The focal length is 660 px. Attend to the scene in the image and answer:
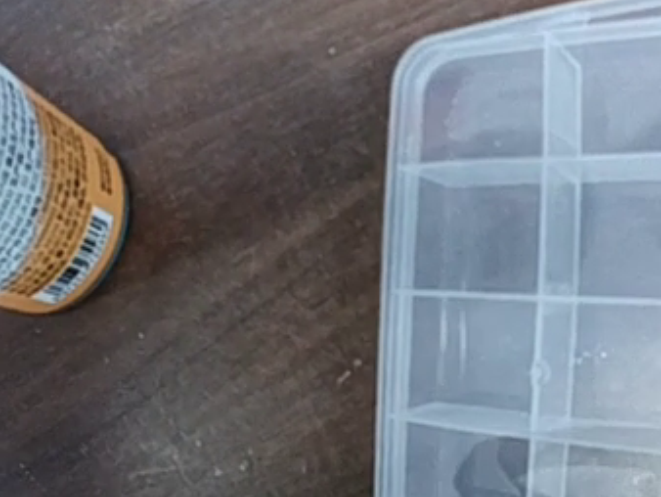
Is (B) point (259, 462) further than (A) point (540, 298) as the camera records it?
Yes

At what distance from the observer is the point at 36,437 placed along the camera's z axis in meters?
0.168

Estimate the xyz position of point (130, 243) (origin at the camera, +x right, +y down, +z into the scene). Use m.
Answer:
(-0.054, -0.001, 0.174)

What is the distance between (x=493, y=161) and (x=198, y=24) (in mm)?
108

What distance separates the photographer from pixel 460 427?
11.5 cm

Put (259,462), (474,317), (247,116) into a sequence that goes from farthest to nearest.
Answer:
(247,116)
(259,462)
(474,317)

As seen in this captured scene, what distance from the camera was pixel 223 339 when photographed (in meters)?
0.163

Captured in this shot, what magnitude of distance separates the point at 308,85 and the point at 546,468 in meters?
0.116

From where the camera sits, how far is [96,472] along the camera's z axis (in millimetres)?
163

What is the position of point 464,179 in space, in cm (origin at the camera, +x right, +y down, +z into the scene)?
(2.6, -1.3, 12.4)

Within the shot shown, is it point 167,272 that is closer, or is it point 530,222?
point 530,222

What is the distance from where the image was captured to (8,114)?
0.398 feet

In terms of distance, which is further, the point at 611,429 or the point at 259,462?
the point at 259,462

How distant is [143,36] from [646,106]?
14.8cm

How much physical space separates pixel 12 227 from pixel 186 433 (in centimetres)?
6.7

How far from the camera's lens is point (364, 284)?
0.160 m

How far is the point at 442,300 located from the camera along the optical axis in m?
0.122

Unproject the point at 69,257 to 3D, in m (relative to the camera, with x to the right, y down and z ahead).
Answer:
(-0.063, 0.002, 0.151)

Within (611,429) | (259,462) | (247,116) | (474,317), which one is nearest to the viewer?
(611,429)

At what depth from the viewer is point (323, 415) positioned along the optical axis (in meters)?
0.155

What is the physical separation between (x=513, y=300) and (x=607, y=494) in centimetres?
3.8

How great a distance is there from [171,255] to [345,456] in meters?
0.068

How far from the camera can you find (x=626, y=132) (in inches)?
3.86
